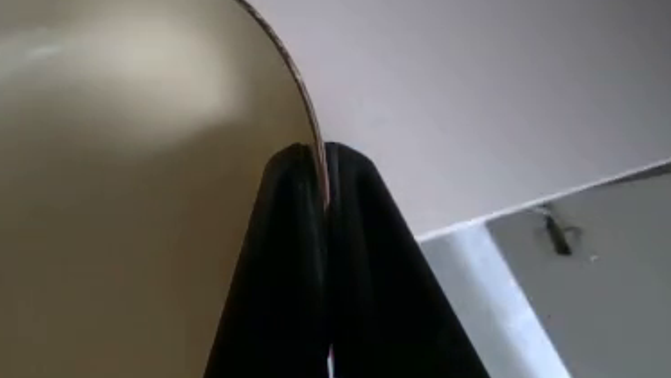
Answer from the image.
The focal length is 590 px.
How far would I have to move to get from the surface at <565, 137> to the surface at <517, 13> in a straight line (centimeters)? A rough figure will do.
4 cm.
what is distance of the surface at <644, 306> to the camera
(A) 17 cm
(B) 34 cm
B
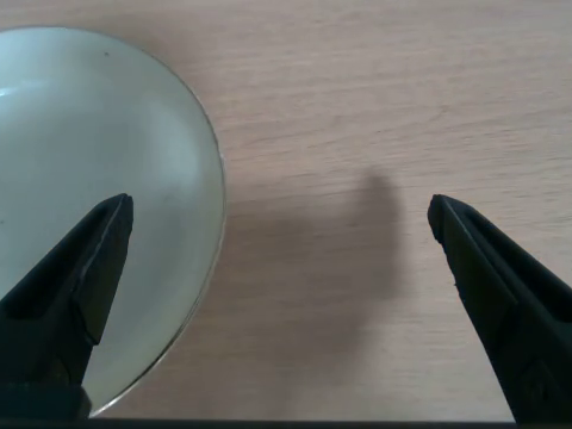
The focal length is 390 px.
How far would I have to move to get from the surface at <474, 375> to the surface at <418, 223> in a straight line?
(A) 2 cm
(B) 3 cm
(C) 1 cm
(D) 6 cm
D
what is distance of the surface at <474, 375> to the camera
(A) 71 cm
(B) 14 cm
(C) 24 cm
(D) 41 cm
B
